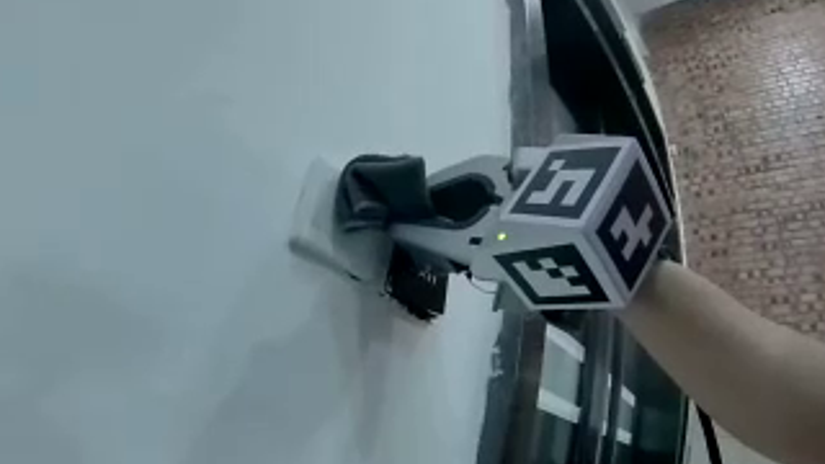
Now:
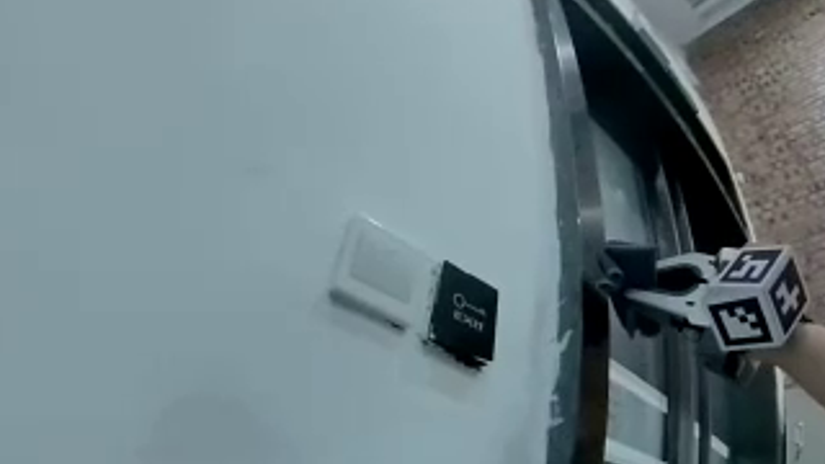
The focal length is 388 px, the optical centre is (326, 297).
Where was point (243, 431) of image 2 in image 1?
[199, 395]
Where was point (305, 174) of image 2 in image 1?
[265, 108]
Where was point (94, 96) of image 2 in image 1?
[23, 6]
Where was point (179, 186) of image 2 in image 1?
[122, 116]
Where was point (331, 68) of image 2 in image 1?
out of view
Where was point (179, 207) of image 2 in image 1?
[121, 141]
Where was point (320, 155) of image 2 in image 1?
[282, 88]
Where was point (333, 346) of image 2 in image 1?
[291, 300]
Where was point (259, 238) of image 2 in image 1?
[213, 179]
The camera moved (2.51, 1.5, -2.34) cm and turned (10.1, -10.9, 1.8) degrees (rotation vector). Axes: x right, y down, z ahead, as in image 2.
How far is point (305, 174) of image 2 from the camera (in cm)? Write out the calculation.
Same point in image 1: (265, 108)
Lens distortion: too large to triangulate
Depth by eye ≈ 35.3 cm
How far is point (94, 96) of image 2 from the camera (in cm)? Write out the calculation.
Same point in image 1: (23, 6)
Lens distortion: too large to triangulate
Depth by eye ≈ 28.0 cm
